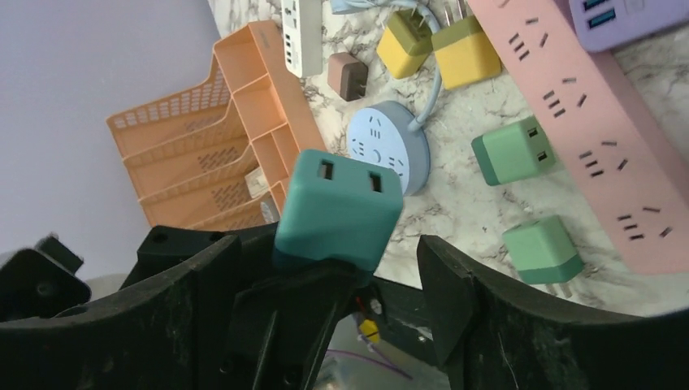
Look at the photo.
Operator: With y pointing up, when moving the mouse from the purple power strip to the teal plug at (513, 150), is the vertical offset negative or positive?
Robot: negative
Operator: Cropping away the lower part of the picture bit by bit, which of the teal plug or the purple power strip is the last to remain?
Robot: the purple power strip
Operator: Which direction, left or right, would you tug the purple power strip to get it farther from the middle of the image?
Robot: right
